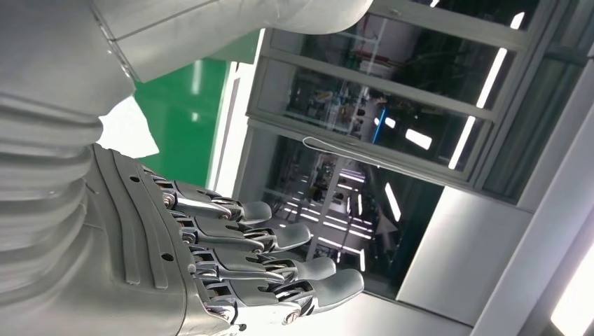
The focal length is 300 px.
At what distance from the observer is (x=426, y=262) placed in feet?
9.214

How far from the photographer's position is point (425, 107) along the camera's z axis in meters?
2.714

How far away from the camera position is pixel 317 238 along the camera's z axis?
10.663 ft

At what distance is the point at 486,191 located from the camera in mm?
2607

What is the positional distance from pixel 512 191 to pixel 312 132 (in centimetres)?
179.0

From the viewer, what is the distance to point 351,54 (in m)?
2.808

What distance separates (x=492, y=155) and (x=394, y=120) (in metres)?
0.862

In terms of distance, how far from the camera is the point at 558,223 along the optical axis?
7.727 feet

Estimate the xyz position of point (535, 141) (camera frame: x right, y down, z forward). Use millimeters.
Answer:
(1939, -243, 2433)

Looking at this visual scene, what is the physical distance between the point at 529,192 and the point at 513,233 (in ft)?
1.231

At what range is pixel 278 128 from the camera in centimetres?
280.1

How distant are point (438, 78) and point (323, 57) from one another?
3.446 ft

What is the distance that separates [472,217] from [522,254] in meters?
0.465

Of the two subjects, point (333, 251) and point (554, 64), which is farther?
point (333, 251)

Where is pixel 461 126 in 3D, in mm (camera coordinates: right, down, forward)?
(1454, -400, 2652)

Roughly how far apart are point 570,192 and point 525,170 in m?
0.329

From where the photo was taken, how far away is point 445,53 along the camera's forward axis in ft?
8.551

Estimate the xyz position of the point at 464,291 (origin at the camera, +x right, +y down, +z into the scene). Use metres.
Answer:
(1.532, 1.102, 2.751)

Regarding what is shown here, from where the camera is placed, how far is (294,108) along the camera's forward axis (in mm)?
2965
